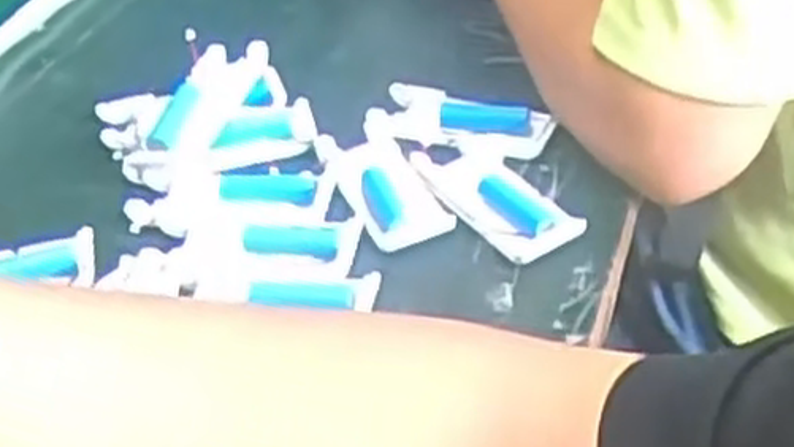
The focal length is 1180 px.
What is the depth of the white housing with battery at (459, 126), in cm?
66.3
